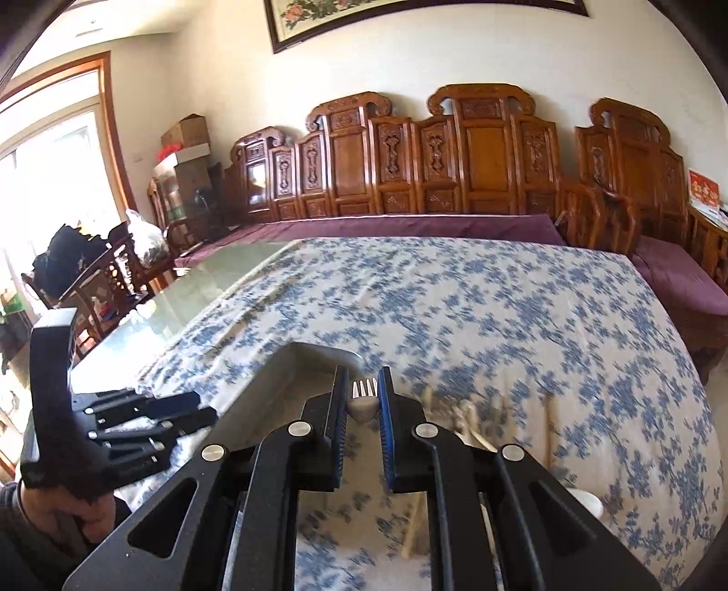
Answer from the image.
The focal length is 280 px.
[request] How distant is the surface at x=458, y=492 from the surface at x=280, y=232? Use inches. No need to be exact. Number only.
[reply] 59
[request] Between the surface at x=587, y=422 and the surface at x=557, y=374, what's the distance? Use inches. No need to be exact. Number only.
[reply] 3
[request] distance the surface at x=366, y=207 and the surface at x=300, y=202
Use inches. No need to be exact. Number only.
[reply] 17
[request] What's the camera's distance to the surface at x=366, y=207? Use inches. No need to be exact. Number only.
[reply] 55
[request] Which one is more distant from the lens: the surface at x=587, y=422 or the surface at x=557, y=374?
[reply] surface at x=557, y=374
